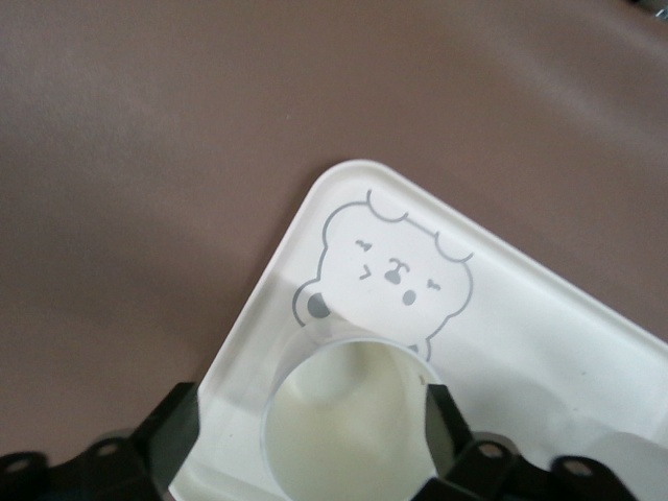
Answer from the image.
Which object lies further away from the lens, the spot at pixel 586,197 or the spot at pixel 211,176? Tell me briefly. The spot at pixel 586,197, by depth.
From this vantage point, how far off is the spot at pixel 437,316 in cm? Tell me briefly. It's about 25.1 cm away.
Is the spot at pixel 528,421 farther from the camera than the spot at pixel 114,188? Yes
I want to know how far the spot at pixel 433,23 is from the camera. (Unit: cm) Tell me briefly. Approximately 24.6 cm.
